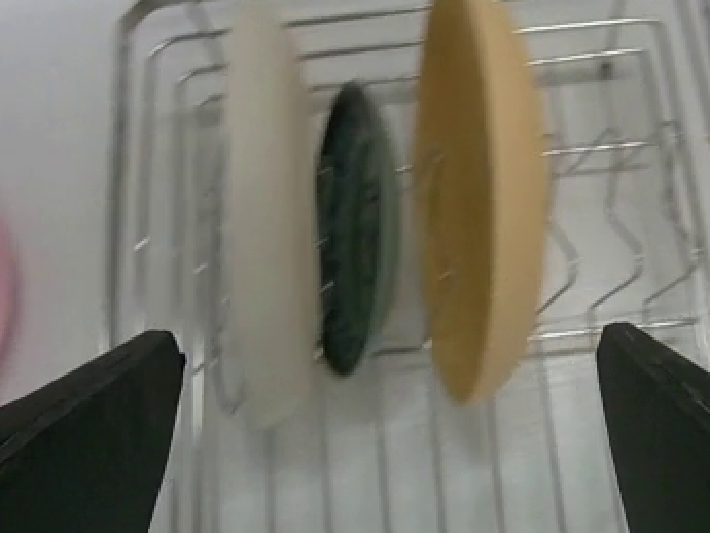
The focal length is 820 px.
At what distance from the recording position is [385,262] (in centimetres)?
36.7

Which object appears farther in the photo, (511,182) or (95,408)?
(511,182)

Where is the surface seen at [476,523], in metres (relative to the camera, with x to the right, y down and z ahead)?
(0.065, 0.137, 0.435)

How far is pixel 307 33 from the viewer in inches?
21.28

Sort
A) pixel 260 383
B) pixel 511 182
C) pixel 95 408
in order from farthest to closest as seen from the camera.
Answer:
pixel 260 383, pixel 511 182, pixel 95 408

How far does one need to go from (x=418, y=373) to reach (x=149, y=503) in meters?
0.337

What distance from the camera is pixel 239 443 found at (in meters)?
0.468

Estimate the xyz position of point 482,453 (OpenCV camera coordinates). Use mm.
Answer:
(70, 102, 445)

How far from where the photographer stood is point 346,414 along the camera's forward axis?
46.3 cm

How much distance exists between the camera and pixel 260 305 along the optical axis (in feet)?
0.982

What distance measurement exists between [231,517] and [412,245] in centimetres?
18.3

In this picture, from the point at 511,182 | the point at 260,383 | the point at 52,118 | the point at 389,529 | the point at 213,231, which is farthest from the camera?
the point at 52,118

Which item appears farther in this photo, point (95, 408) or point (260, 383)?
point (260, 383)

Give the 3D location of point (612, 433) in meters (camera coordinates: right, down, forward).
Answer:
(0.045, 0.029, 0.139)

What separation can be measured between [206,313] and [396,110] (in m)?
0.172

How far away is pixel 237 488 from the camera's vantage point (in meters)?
0.461

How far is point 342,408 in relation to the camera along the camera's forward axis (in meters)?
0.465

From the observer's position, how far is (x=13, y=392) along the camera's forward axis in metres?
0.497

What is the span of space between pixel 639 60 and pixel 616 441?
0.418 m

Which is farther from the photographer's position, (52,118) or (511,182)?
(52,118)

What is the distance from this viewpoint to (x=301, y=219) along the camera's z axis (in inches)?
12.30

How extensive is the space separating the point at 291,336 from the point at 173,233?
8.57 inches

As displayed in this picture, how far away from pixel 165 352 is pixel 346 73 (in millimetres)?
407
